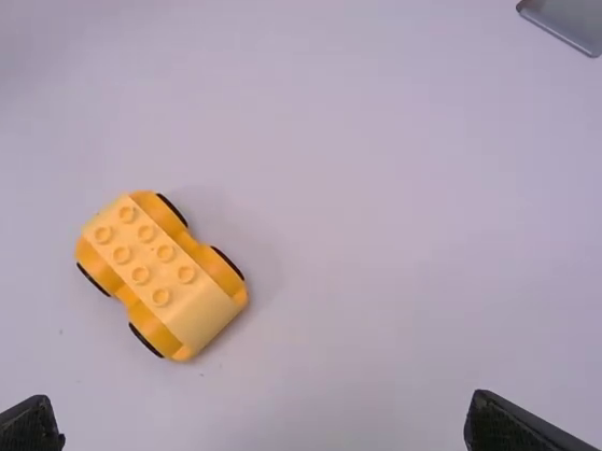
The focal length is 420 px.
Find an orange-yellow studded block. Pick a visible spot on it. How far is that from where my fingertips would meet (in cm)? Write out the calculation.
Where the fingertips would meet: pixel (261, 418), depth ≈ 9.5 cm
Orange-yellow studded block: pixel (182, 291), depth ≈ 20.2 cm
Ahead = object depth - fingertip depth = 20.2 - 9.5 = 10.7 cm
Right of the fingertips ≈ -3.7 cm
Down from the fingertips ≈ -2.2 cm
Distance = sqrt(ahead^2 + right^2 + down^2) = sqrt(10.7^2 + (-3.7)^2 + (-2.2)^2) = 11.5 cm
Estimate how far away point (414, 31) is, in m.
0.294
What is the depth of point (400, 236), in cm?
24.3
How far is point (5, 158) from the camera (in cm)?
28.8
